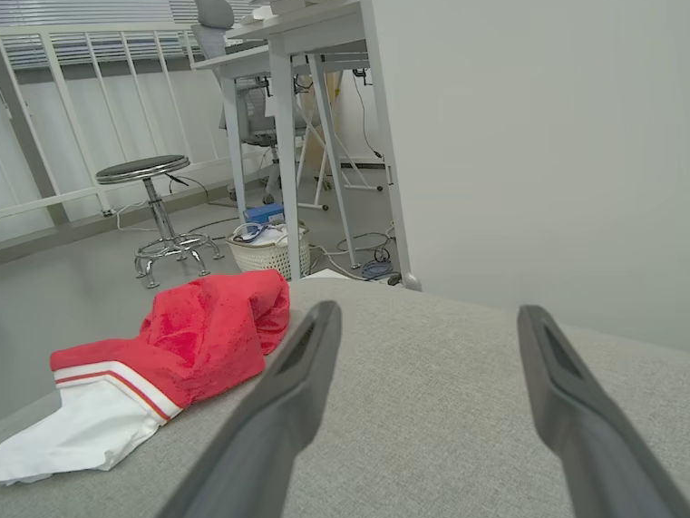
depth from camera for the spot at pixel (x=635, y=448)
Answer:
0.061 meters
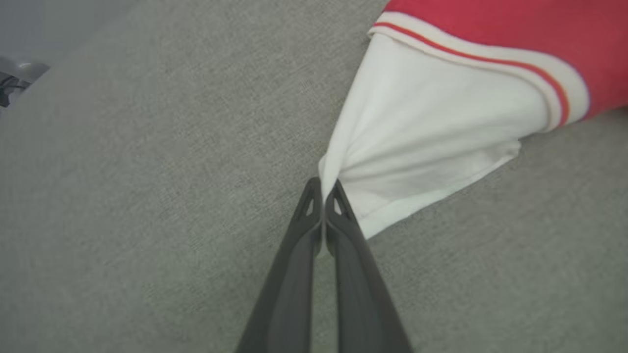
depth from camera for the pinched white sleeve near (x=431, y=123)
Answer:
0.121 meters
